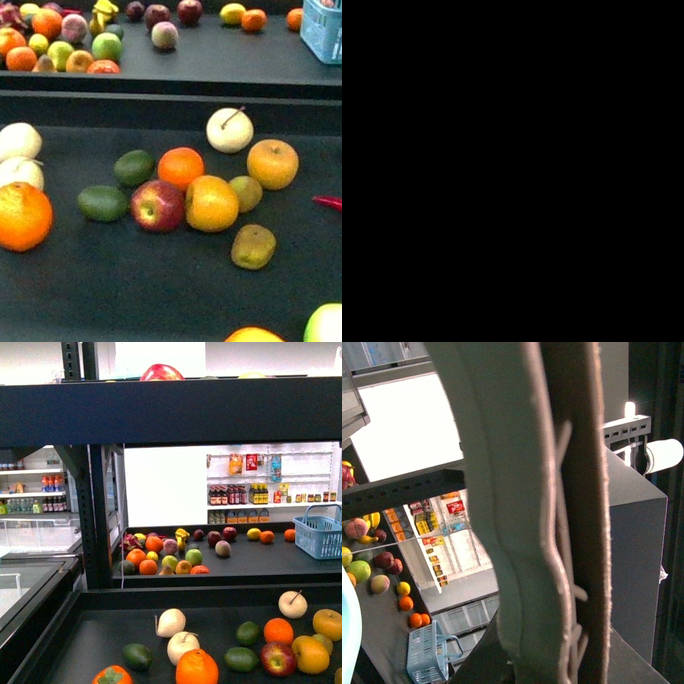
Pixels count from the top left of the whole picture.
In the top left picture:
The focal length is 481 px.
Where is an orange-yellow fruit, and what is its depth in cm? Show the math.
Location: (213, 202)
Edges: (212, 176), (212, 233)
Size in the image = 233 - 176 = 57 px
True size: about 8.7 cm
Depth = focal length * true size / size in the image = 481 * 8.7 / 57 = 73.4 cm
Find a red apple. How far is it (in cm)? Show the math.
Location: (157, 205)
Edges: (130, 205), (183, 205)
Size in the image = 183 - 130 = 53 px
True size: about 8.0 cm
Depth = focal length * true size / size in the image = 481 * 8.0 / 53 = 72.6 cm
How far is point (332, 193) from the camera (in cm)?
82.4
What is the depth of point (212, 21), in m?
1.803
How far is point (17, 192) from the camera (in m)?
0.684
